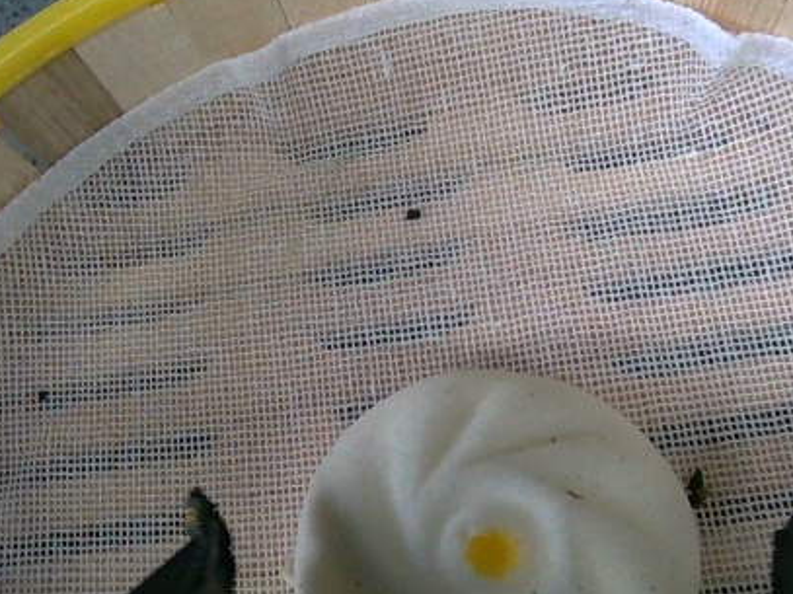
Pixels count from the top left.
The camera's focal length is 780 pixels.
<question>Straight-line distance, gripper fingertips to the steamer basket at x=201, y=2?
(A) 20.5 cm
(B) 5.1 cm
(C) 10.2 cm
(D) 41.2 cm</question>
<answer>C</answer>
